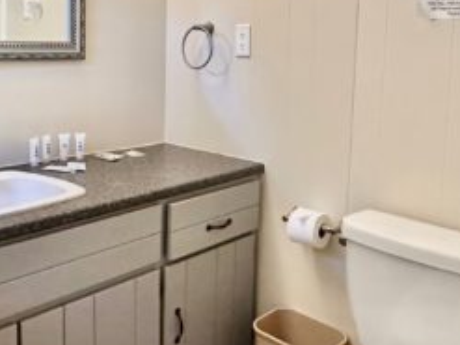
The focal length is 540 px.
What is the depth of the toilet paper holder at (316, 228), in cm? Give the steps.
Endpoints: (281, 219), (344, 241)
Real size ≈ 23.0 cm
Size in the image = √((344 - 281)² + (241 - 219)²) = 67 px
Distance from the camera = focal length · real size / size in the image = 540 · 23.0 / 67 = 185.4 cm
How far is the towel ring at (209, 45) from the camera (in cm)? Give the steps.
Endpoints: (197, 22), (197, 71)
Real size ≈ 19.8 cm
Size in the image = 71 - 22 = 49 px
Distance from the camera = focal length · real size / size in the image = 540 · 19.8 / 49 = 218.2 cm
